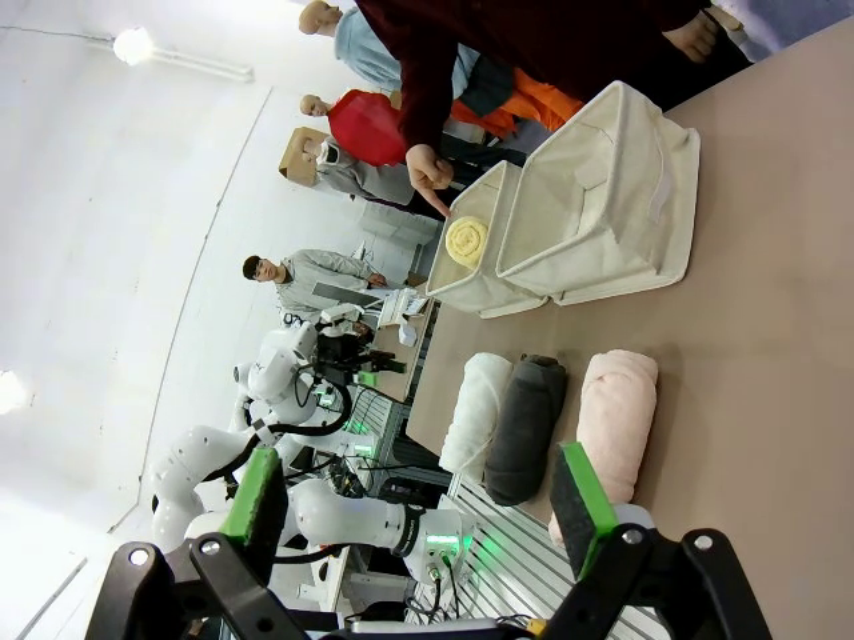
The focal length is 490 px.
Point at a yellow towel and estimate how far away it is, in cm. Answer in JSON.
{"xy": [467, 232], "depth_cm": 77.5}
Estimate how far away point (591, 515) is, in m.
0.104
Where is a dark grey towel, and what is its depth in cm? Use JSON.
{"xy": [535, 394], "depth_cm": 62.9}
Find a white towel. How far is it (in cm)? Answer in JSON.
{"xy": [467, 440], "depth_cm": 77.1}
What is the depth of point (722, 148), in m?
0.474
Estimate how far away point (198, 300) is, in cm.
426.1
